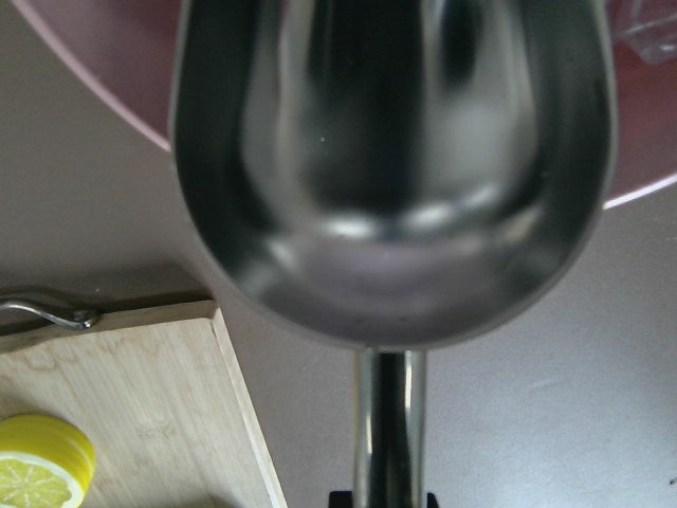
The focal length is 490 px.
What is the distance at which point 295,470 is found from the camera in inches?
12.59

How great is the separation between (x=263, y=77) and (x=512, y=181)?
0.216ft

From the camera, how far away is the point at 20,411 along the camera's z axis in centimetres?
26.1

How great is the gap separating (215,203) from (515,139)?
75 mm

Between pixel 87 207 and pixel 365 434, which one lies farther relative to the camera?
pixel 87 207

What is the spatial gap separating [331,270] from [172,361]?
0.160 m

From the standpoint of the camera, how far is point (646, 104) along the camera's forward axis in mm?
136

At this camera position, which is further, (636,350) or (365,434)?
(636,350)

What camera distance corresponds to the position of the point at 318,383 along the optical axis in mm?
282

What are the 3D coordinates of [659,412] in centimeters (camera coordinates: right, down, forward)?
(20.1, 10.0, 30.6)

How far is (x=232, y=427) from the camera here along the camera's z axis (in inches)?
10.80

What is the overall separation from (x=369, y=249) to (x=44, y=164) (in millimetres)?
168

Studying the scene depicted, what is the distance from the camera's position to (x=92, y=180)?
21.7 cm

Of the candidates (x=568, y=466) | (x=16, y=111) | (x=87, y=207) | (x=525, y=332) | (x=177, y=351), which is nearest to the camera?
(x=16, y=111)

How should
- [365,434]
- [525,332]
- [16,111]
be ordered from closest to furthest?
[365,434], [16,111], [525,332]

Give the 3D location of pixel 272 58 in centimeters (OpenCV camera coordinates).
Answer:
(-1.6, -4.5, 11.5)

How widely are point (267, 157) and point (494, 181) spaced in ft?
0.185

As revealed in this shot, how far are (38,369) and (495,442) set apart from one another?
0.269m

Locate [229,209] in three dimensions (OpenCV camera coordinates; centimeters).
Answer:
(-2.7, -1.1, 11.8)

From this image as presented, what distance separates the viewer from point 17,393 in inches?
10.01

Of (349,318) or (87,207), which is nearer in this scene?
(349,318)

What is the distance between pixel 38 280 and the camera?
24.1 cm

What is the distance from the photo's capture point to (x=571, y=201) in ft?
0.405
